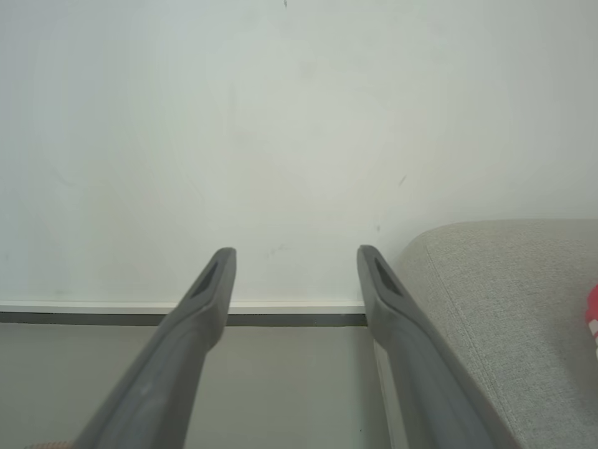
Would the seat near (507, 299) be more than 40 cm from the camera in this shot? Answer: no
